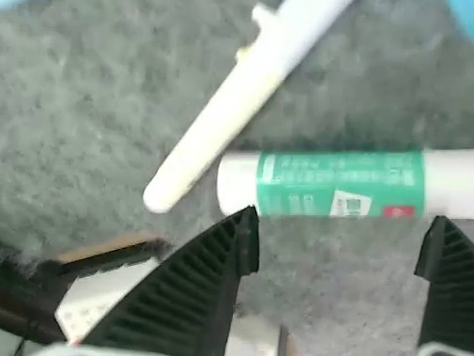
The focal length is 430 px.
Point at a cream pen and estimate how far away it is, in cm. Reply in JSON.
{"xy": [267, 70], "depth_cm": 12.0}
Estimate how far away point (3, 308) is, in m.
0.226
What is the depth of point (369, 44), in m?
0.120
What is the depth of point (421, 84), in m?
0.126
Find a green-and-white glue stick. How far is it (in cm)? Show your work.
Pixel: (360, 182)
Edges: (363, 151), (363, 216)
Size in pixels = 216 − 151 = 65 px
Real size ≈ 2.2 cm
Distance from the camera = focal length × real size / size in pixels = 430 × 2.2 / 65 = 14.6 cm
